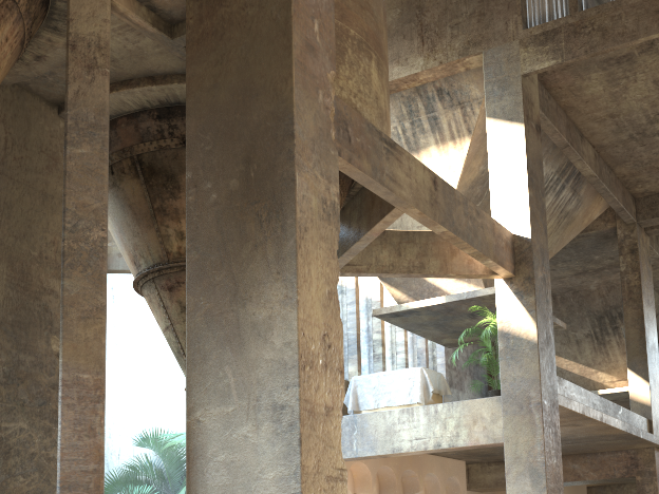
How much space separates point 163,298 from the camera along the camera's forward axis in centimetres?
1054

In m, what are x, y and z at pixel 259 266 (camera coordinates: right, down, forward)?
(-0.54, 0.16, 7.26)

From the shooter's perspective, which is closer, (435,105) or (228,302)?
(228,302)

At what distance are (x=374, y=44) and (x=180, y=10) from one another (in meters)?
3.04

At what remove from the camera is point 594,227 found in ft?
68.5

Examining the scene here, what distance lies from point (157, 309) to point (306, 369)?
4.22 metres

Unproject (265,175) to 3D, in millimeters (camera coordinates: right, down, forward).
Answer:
(-488, -534, 7465)

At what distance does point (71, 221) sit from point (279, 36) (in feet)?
7.14

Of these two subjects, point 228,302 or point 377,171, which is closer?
point 228,302

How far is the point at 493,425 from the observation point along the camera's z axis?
13.5 metres

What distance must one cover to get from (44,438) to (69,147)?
122 inches

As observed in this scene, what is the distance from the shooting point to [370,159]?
10.3 metres

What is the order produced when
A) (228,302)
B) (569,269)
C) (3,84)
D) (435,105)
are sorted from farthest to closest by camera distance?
(569,269), (435,105), (3,84), (228,302)

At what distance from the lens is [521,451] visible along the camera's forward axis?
12751 mm

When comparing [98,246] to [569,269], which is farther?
[569,269]

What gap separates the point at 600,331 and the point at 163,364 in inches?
1458

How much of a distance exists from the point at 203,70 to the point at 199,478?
11.1 ft

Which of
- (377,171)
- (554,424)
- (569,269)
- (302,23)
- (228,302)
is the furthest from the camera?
(569,269)

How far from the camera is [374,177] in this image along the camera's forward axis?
1033 centimetres

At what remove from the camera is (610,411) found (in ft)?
54.5

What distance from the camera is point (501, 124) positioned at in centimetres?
1443

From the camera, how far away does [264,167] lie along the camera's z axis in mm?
7495

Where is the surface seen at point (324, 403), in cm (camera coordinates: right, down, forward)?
(-4, 118, 698)
